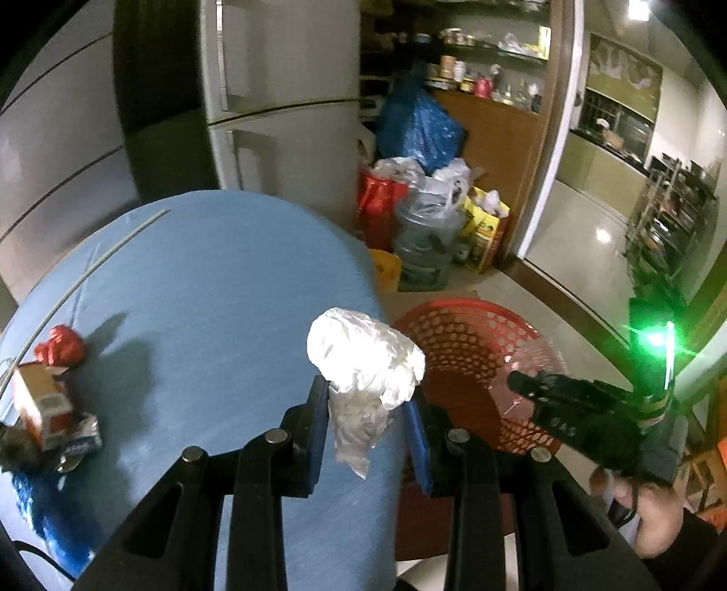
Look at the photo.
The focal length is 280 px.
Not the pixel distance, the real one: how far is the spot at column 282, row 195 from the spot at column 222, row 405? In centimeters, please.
roughly 82.0 centimeters

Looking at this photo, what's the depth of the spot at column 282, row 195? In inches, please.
roughly 33.7 inches

